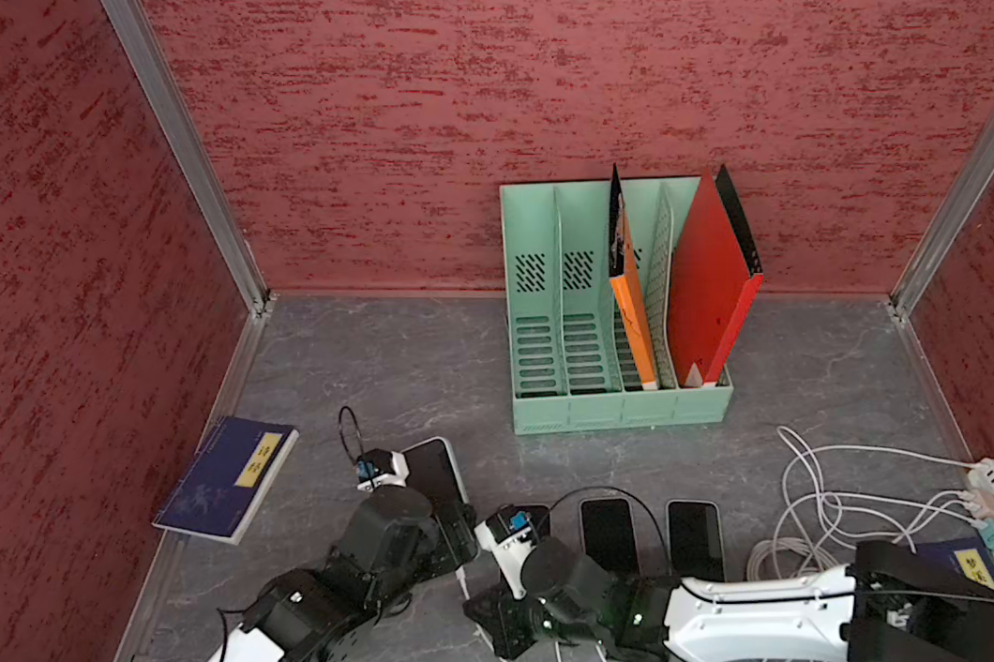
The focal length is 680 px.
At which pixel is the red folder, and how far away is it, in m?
(710, 317), 0.925 m
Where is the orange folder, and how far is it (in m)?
(623, 274), 0.829 m
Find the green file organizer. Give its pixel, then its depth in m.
(574, 368), 1.128 m
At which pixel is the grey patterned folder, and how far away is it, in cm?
(663, 223), 104.9 cm
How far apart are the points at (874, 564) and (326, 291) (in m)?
1.044
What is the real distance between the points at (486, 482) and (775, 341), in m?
0.559
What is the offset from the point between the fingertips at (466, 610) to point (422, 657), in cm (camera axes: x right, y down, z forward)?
-6.0, 7.5, 4.7
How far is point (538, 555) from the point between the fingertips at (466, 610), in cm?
19.5
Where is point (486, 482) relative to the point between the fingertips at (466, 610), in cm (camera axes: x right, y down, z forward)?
0.4, -11.4, 20.0
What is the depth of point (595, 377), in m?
1.114
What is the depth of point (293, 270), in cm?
123.0
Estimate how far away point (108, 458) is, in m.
0.862
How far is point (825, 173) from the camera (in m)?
1.069
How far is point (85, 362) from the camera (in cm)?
81.4
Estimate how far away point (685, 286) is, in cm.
102.6
